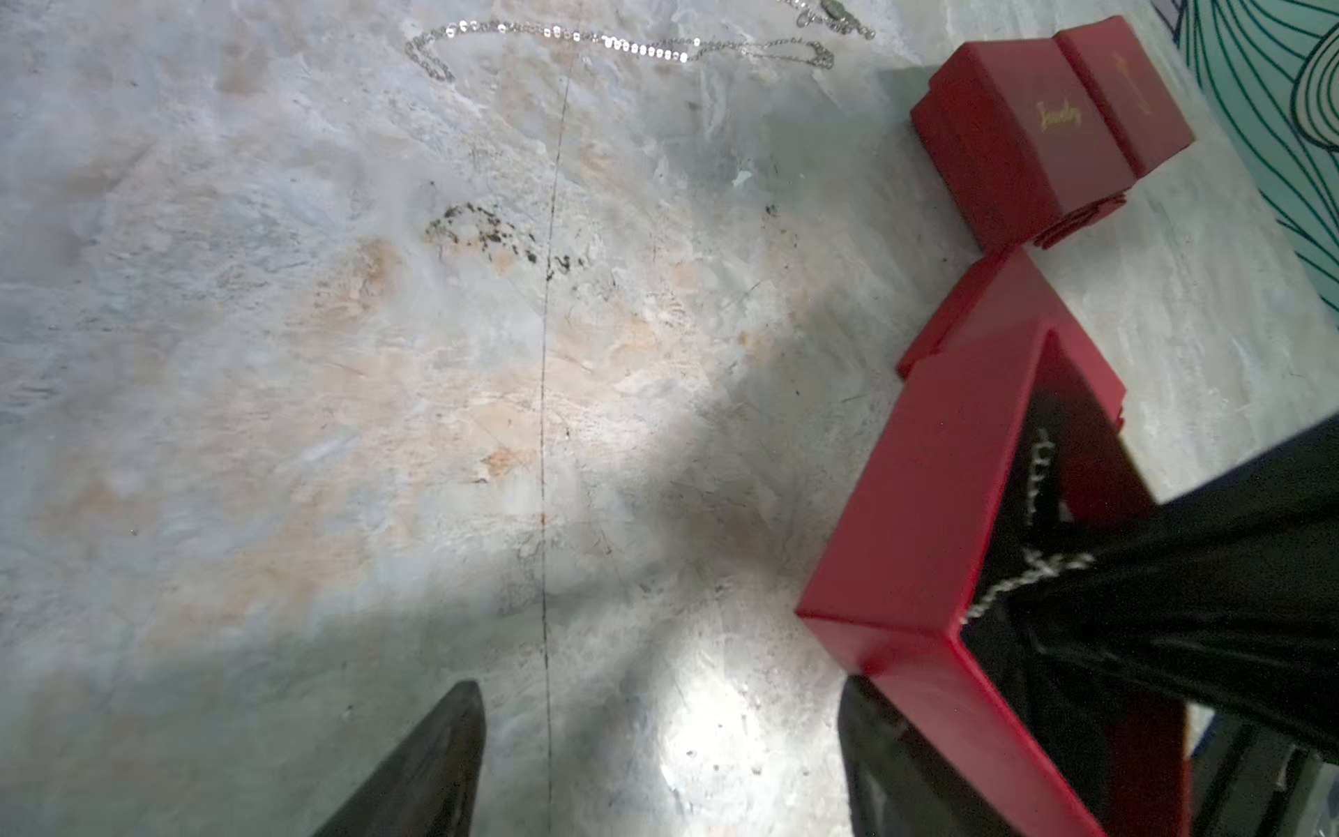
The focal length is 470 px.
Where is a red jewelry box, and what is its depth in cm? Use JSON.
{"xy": [1011, 126], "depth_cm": 20.4}
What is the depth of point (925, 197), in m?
0.227
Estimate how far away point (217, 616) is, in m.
0.100
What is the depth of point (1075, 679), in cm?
11.7
